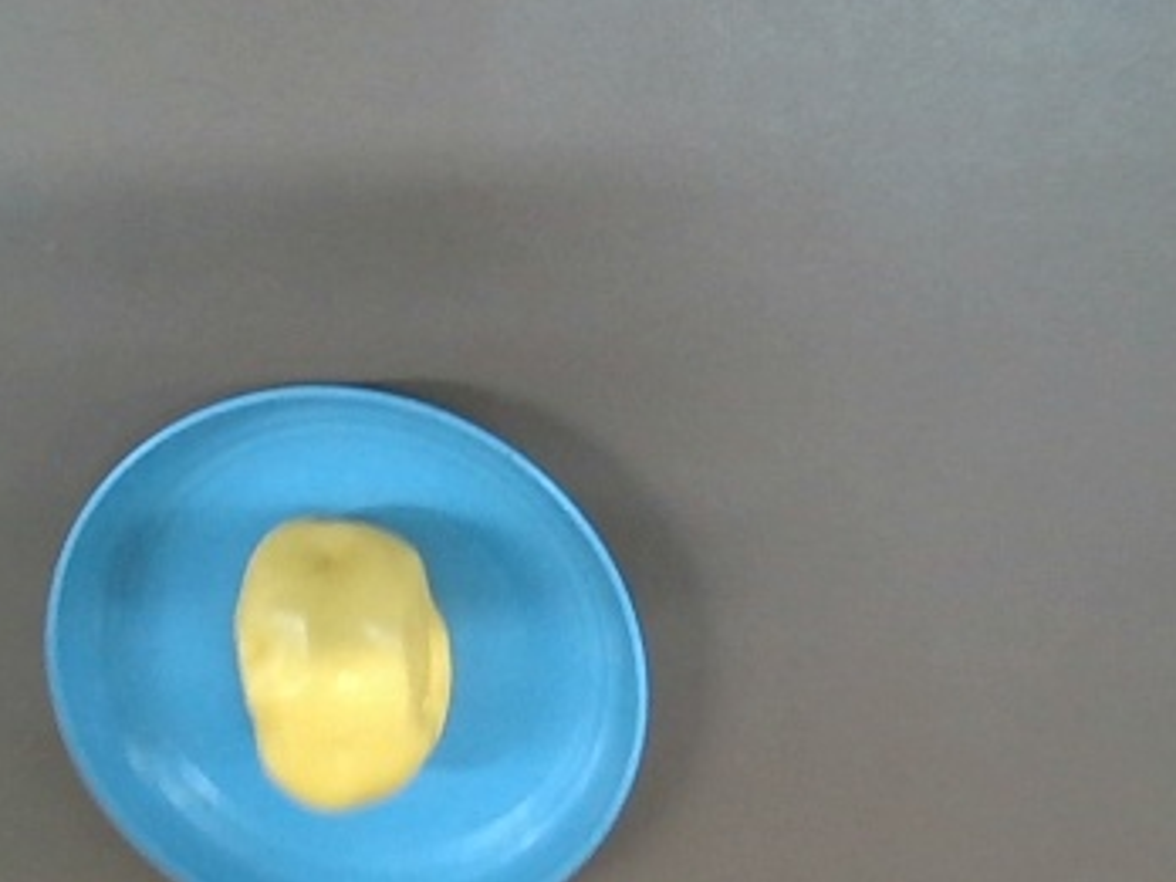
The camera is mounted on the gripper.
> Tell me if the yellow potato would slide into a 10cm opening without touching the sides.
yes
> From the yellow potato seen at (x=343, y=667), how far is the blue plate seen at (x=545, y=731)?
Going straight from the yellow potato to the blue plate covers 8.0cm.
